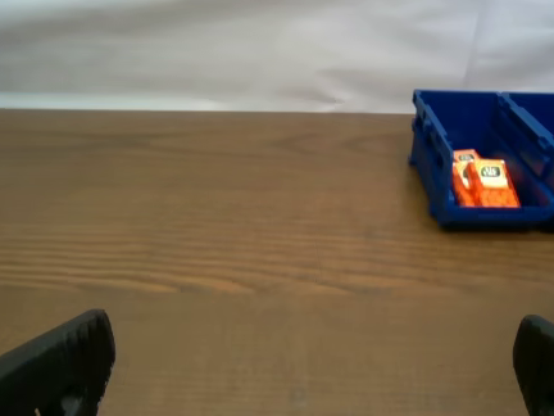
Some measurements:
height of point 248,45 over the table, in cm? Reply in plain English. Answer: It's 10.0cm up.
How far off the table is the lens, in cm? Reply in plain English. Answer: The camera is at 24.5cm.
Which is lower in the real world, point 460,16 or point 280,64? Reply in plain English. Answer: It's point 280,64.
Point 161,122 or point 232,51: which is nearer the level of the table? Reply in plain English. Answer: It's point 161,122.
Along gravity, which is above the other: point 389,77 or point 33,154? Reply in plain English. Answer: Point 389,77 is higher.
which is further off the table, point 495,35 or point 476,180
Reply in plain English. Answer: It's point 495,35.
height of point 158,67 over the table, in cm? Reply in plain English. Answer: It's 7.0cm up.
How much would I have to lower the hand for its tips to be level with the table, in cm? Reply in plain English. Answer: I'd estimate 16.2cm.
